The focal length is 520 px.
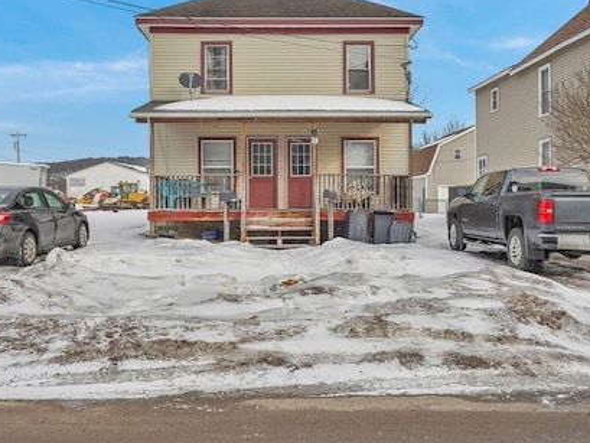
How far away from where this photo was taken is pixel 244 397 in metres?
3.96

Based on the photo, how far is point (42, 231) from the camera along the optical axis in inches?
385

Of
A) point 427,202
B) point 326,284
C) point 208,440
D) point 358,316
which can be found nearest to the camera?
point 208,440

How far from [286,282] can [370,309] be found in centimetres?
173

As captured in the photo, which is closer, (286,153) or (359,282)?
(359,282)

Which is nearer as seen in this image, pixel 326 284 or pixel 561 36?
pixel 326 284

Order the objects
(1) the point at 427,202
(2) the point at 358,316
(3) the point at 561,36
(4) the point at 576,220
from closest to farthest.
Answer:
(2) the point at 358,316
(4) the point at 576,220
(3) the point at 561,36
(1) the point at 427,202

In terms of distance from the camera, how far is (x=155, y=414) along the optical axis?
3670mm

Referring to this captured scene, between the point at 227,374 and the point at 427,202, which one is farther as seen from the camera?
the point at 427,202

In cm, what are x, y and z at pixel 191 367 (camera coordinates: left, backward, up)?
(88, -450, -123)

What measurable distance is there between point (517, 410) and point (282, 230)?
972 cm

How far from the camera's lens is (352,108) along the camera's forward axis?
43.9ft

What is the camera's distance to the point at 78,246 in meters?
11.4

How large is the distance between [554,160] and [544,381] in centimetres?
1319

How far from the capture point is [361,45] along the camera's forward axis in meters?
15.7

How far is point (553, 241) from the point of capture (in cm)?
834

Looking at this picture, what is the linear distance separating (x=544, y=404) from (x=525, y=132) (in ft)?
63.2

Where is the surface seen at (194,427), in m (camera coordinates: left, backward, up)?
(0.66, -3.48, -1.34)

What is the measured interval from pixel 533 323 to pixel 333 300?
7.08ft

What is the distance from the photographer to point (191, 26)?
50.1 feet

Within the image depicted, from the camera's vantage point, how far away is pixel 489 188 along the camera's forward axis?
35.5 ft

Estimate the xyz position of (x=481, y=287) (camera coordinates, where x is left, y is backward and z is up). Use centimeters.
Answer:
(-235, -674, -83)

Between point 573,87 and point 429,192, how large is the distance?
27.2 m
